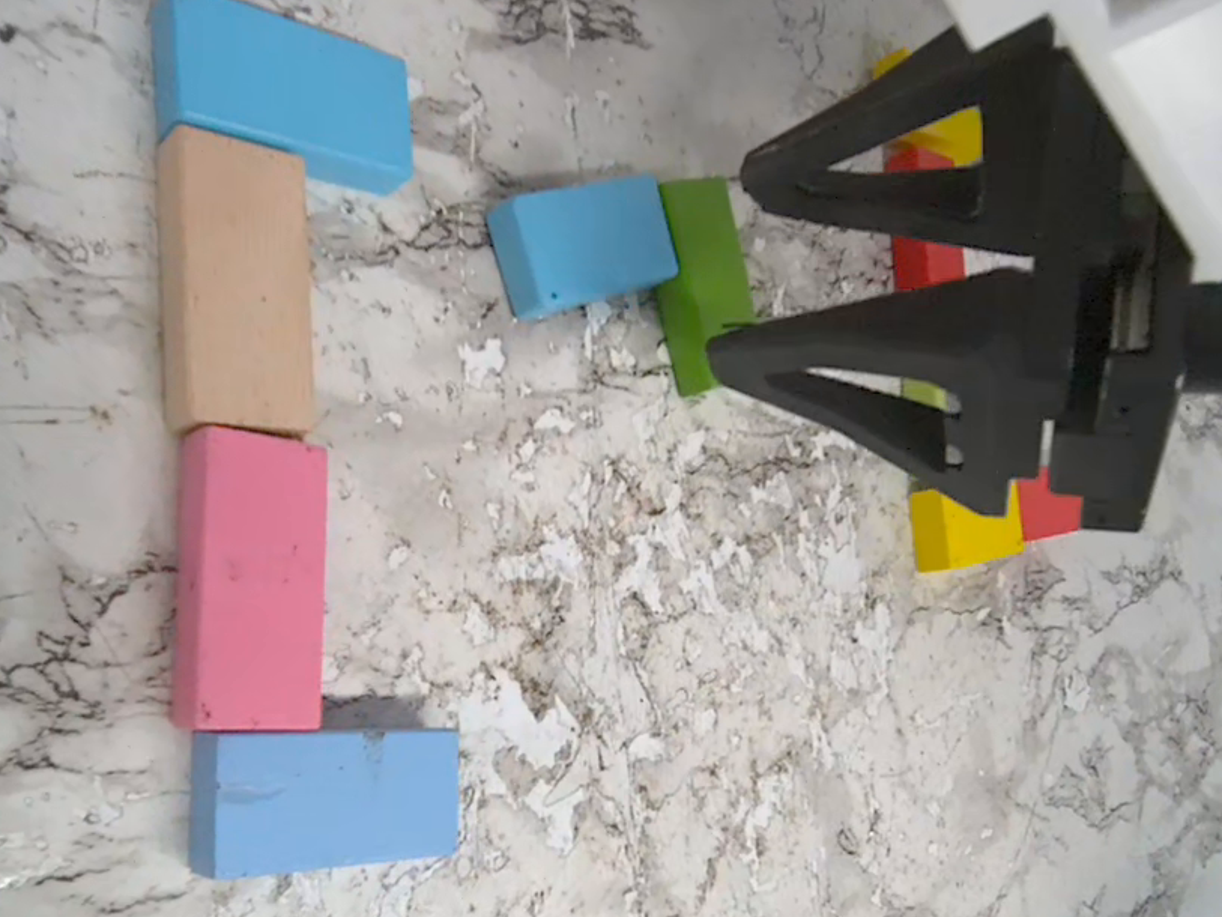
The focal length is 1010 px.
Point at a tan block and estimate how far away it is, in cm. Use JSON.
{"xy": [235, 215], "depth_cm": 22.3}
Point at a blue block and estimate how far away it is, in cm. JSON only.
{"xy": [254, 77], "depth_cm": 22.8}
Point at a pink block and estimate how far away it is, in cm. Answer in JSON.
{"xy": [254, 484], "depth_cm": 22.0}
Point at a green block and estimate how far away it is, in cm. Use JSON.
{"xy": [705, 296], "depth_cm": 31.3}
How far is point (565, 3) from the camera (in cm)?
30.5
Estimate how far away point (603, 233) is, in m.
0.289
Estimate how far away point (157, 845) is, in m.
0.218
